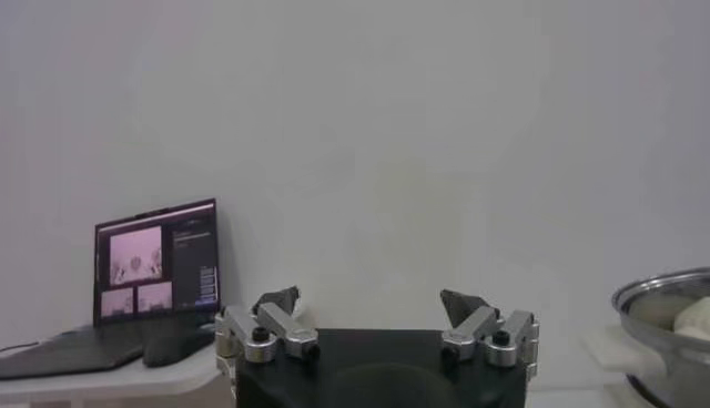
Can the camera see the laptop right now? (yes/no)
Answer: Yes.
